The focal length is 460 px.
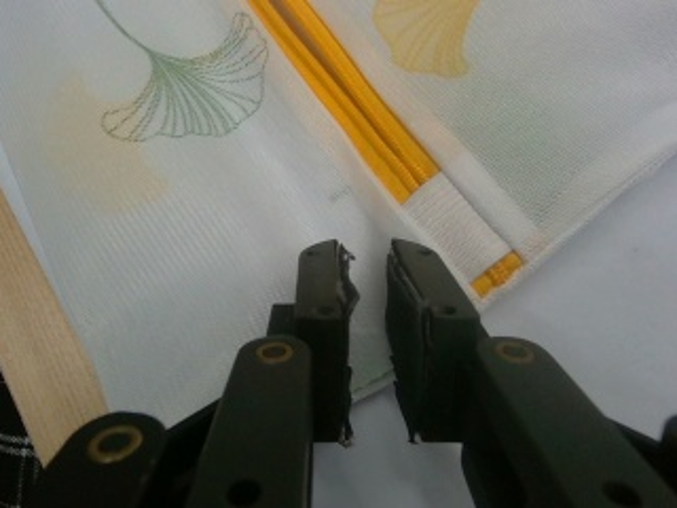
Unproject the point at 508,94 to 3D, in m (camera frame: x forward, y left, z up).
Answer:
(0.107, -0.039, 0.037)

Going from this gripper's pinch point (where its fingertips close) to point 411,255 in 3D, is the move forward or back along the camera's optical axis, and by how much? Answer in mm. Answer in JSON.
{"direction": "back", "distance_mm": 26}

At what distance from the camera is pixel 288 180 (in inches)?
4.23

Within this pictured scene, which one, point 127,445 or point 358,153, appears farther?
point 358,153

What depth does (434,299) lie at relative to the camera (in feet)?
0.242

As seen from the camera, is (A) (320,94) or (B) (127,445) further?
(A) (320,94)

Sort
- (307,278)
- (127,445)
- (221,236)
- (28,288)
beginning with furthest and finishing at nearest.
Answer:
1. (28,288)
2. (221,236)
3. (307,278)
4. (127,445)

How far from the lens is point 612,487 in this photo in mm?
46

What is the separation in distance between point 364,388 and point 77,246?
8.0cm

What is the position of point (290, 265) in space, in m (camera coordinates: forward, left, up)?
(0.100, 0.010, -0.003)

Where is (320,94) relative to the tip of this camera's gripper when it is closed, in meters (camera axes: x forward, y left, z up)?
(0.003, 0.010, 0.047)

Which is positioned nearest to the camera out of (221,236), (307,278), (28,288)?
(307,278)

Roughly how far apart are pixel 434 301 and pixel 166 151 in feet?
0.265

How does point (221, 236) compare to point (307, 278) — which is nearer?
point (307, 278)

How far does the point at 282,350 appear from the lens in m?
0.069

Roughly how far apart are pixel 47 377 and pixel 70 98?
0.271 feet

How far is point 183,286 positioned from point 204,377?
0.020m

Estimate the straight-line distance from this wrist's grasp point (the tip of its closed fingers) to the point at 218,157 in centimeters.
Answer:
4.6

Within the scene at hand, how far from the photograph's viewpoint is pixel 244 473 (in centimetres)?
4.8

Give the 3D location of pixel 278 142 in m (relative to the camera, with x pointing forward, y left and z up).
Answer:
(0.113, 0.015, 0.027)

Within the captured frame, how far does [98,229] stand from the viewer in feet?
0.369

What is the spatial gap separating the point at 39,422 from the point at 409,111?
5.23 inches

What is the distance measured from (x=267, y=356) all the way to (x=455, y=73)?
0.084m

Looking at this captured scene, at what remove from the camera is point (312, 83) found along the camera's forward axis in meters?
0.118

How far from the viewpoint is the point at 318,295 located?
0.078 m

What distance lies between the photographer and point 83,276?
0.365ft

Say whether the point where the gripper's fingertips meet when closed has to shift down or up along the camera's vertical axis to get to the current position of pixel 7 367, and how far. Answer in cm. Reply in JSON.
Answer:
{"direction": "down", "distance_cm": 2.7}
